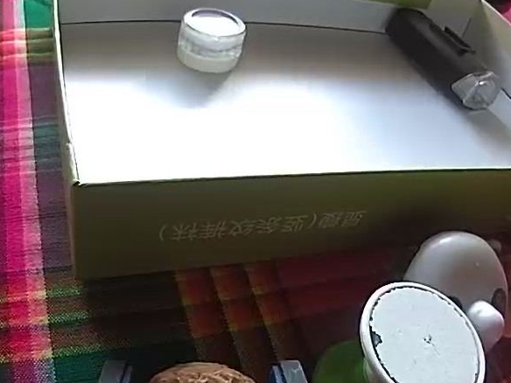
In this photo, the way the small white jar must go, left or right, to reach the black flashlight is right.
In the image, the black flashlight is, relative to the open cardboard box at (289, 224), on the right.
The small white jar is the target; the vertical direction the open cardboard box at (289, 224) needs to travel in the image is up.
The vertical direction in the picture that takes the open cardboard box at (289, 224) to the black flashlight is up.
the black flashlight is the destination; in depth from the camera, the open cardboard box at (289, 224) goes farther
